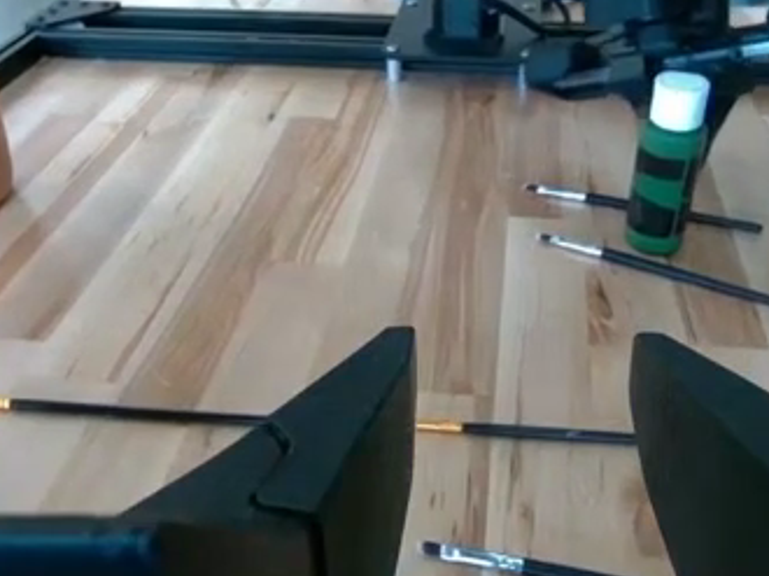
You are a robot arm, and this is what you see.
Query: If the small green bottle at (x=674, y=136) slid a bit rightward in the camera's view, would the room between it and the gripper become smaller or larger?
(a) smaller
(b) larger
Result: b
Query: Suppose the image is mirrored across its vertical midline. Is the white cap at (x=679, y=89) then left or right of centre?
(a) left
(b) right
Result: a
